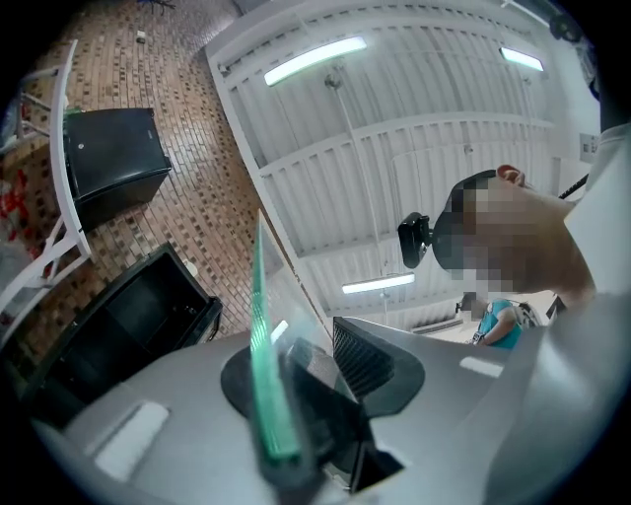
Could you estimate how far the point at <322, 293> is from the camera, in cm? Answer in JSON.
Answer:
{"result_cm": 317.0}
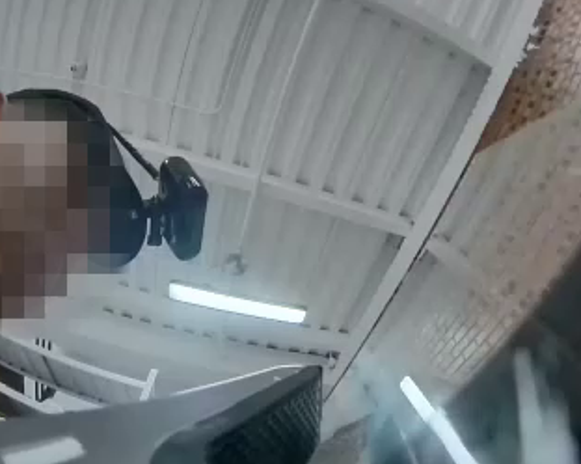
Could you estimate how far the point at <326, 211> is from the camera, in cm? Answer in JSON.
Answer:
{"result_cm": 232.3}
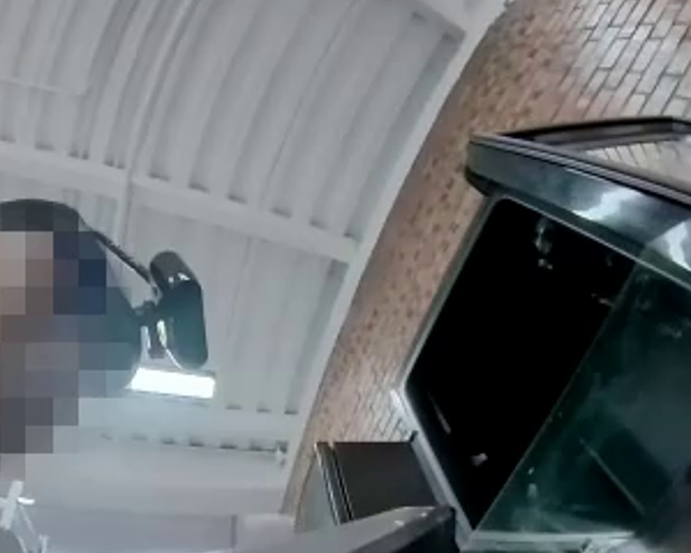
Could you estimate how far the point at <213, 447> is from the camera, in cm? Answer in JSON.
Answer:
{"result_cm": 298.2}
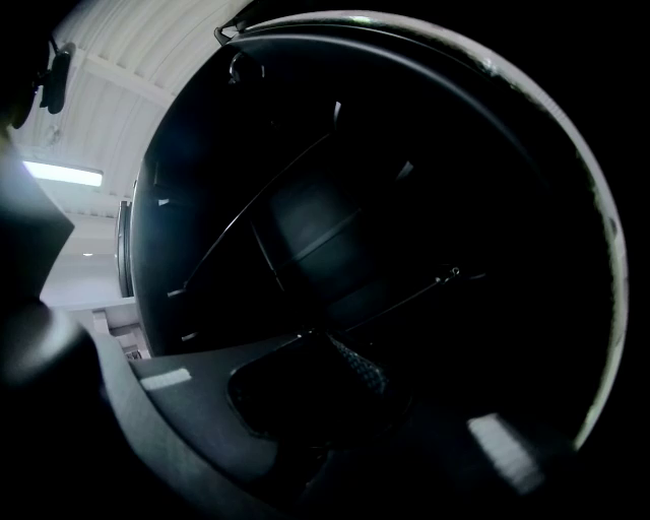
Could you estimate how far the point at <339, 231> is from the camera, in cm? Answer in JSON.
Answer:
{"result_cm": 35.9}
